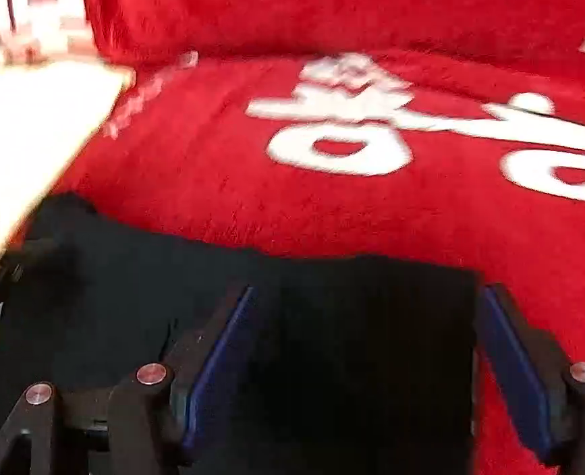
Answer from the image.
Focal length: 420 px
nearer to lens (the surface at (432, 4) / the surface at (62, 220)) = surface at (62, 220)
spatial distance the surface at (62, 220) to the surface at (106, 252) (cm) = 5.8
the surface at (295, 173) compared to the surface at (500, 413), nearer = surface at (500, 413)
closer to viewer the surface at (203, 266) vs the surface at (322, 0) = surface at (203, 266)
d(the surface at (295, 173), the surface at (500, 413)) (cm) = 21.7
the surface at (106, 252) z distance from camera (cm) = 21.0
